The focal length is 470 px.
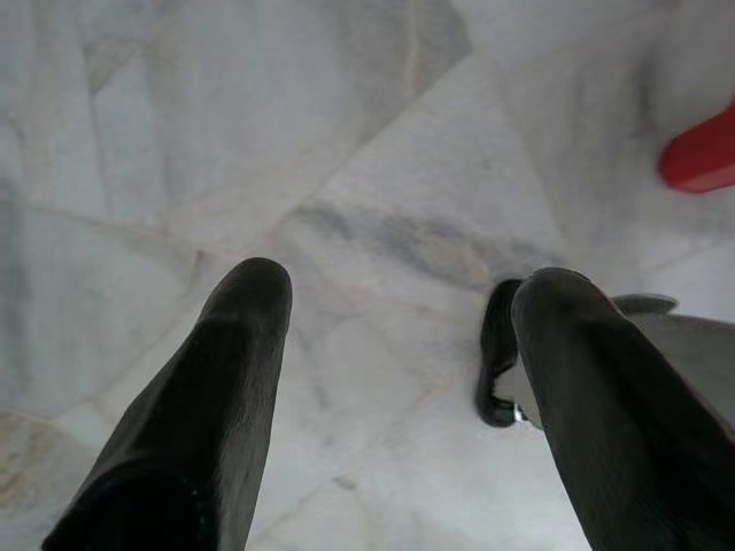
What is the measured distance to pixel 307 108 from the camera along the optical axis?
639 mm

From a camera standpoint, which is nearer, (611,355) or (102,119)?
(611,355)

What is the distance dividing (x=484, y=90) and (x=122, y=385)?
0.658 meters

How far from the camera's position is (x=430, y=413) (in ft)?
2.081

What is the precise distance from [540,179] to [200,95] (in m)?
0.483

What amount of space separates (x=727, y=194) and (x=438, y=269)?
0.382 m

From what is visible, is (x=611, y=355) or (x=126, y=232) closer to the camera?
(x=611, y=355)

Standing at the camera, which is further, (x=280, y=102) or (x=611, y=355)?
(x=280, y=102)

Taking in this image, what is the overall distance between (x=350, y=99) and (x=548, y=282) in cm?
59.2

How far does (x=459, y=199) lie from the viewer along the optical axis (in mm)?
623

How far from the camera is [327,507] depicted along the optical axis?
0.649 meters

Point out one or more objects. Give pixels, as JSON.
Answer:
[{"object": "stool", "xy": [699, 154]}]

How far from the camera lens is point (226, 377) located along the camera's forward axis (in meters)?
0.064

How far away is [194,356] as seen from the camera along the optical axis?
0.220 ft

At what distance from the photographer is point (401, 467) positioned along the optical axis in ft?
2.097

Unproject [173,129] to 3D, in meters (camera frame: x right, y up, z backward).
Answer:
(-0.275, 0.210, -0.661)

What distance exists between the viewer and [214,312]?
0.080m

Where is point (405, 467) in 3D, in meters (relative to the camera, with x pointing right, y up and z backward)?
(0.053, -0.263, -0.638)
